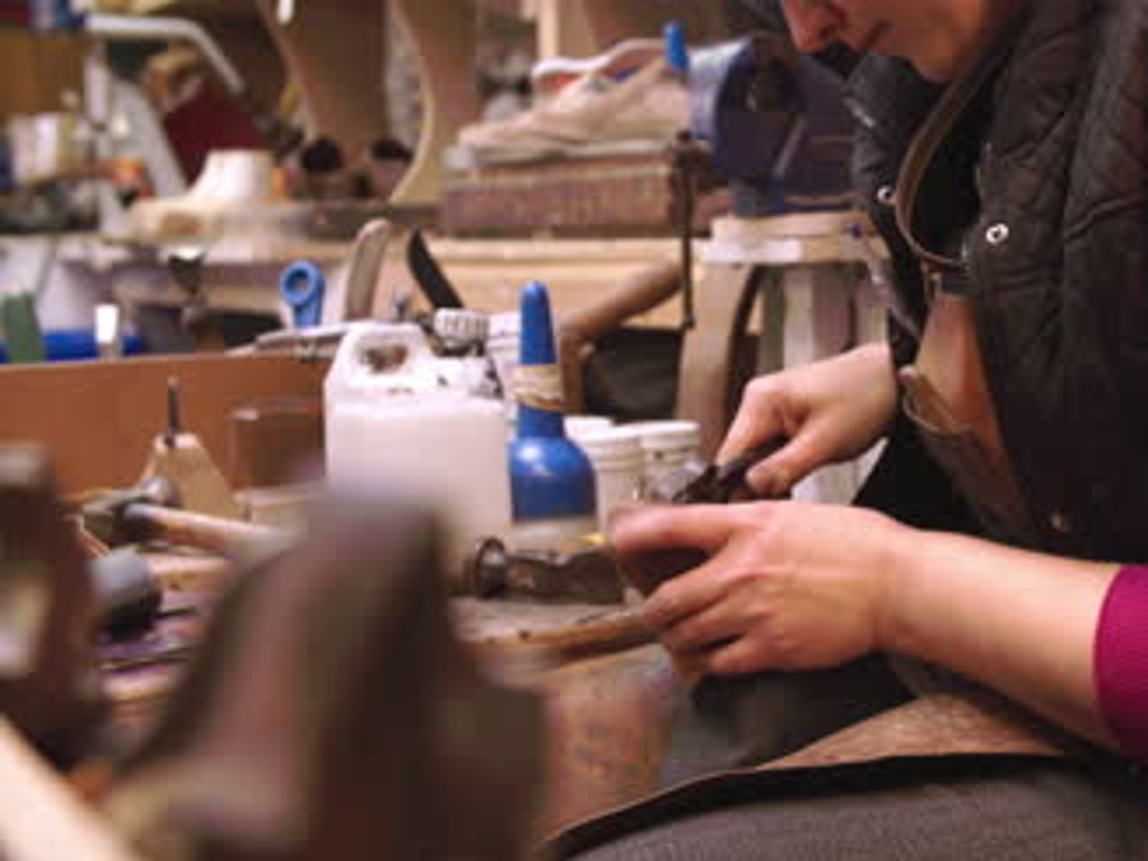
Compute the depth of the white container at pixel 418,432 in camera coordinates.
1.50 m.
What's the range from the camera to point 750,78?
2.10 m.
What distance is the hammer at pixel 173,523 from the camera at?
1.56 m.
How far is the white container at pixel 418,432 to the hammer at pixel 173,523?
0.21 m.
Depth check: which is nearer the camera, the blue plastic container at pixel 544,428 or point 992,600?
Point 992,600.
Along the viewing direction, how far away is point 1128,502?
1.30 m.
